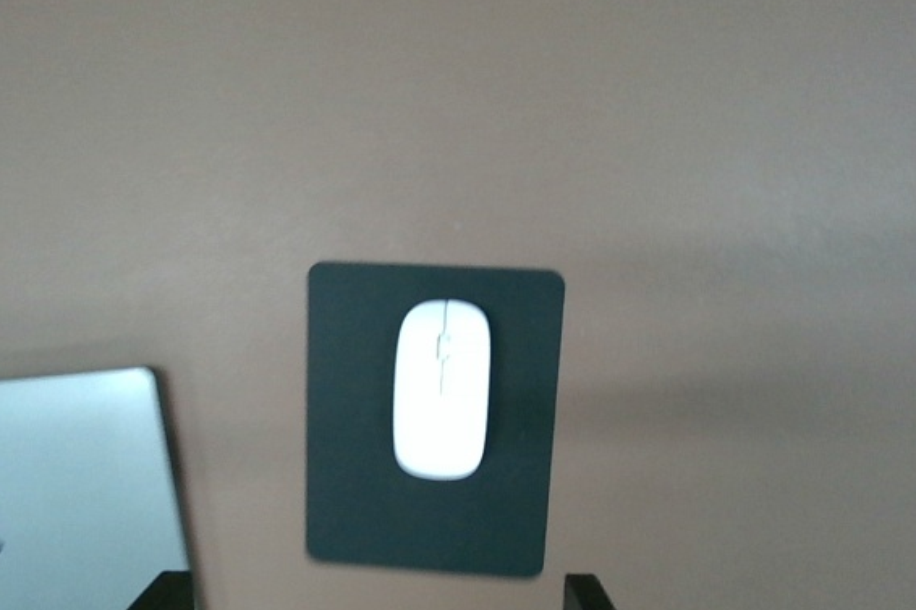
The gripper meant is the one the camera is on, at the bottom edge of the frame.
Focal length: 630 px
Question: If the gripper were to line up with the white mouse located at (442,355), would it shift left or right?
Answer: right

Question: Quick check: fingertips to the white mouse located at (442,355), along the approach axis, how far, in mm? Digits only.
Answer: 224

